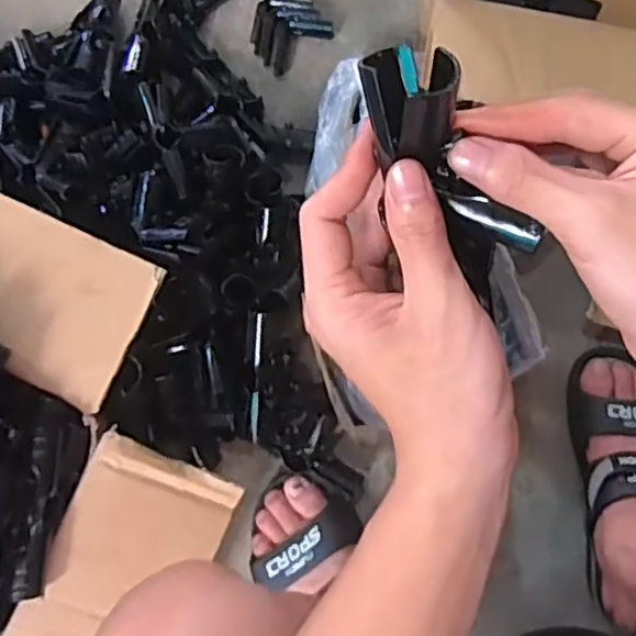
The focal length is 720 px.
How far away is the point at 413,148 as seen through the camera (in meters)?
0.28

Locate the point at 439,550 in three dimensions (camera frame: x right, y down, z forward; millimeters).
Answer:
(48, 85, 289)

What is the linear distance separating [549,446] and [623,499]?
3.77 inches

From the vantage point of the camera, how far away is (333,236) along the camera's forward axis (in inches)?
11.74

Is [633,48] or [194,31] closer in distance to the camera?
[633,48]

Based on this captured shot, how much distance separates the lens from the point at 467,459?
28.6 cm

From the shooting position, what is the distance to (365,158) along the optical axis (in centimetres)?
29.0

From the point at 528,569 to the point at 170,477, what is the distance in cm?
36.9

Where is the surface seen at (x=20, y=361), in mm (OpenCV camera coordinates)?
(-256, 31, 663)

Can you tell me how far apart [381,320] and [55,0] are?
0.74m

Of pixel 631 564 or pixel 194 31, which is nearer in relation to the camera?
pixel 631 564

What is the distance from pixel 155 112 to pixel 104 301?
200mm

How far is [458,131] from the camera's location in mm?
283

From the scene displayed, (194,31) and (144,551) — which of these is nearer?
(144,551)

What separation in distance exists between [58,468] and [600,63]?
596mm

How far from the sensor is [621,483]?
2.233 ft

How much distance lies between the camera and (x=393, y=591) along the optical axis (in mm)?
293

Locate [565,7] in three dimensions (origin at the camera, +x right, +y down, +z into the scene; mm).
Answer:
(265, -333, 701)

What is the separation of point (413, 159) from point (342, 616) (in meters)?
0.18

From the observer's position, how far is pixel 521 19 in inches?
24.97

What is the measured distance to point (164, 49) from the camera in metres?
0.78
